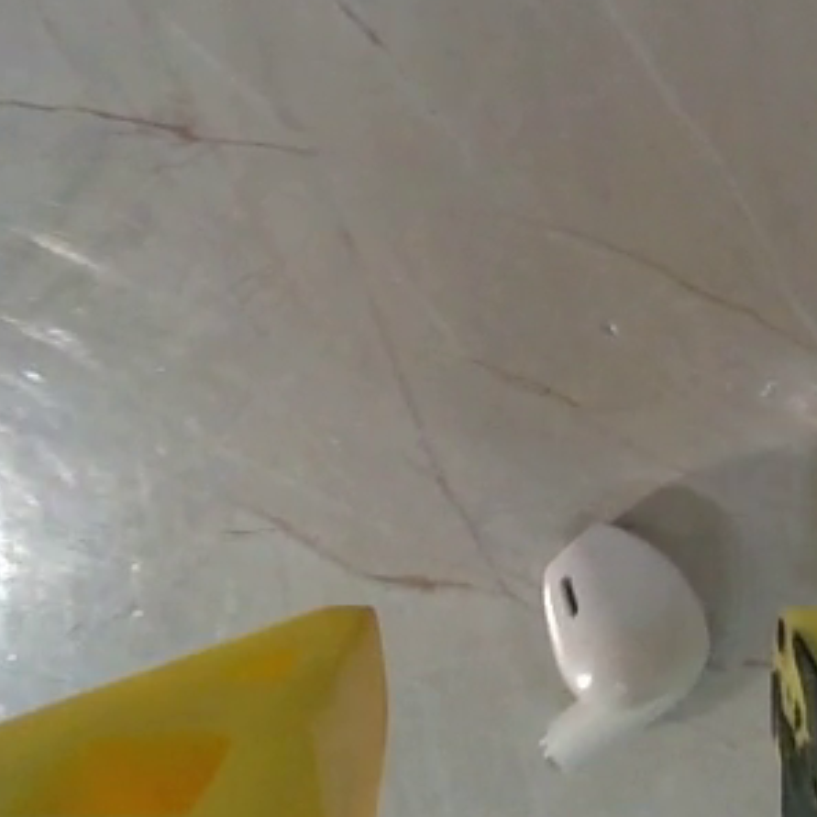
From the look of it, the earbud @ [623, 612] is 9.8 centimeters from the camera.
Measured across, the earbud @ [623, 612] comes to 1.5 centimeters.
